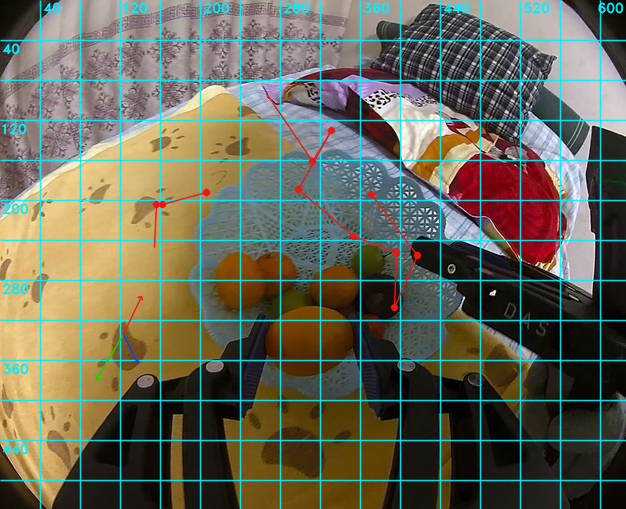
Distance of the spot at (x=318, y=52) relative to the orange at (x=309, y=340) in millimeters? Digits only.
1176
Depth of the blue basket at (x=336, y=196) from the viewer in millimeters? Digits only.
244
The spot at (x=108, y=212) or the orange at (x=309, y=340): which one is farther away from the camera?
spot at (x=108, y=212)
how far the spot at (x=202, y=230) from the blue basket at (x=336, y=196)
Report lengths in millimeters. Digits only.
139
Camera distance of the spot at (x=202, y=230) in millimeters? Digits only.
175
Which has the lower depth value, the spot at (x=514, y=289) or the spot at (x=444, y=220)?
spot at (x=514, y=289)
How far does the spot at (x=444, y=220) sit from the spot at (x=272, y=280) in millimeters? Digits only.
159
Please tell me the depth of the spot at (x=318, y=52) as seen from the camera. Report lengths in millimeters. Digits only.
781
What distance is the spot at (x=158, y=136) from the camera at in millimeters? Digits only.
317
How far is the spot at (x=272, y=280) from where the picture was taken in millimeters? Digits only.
182
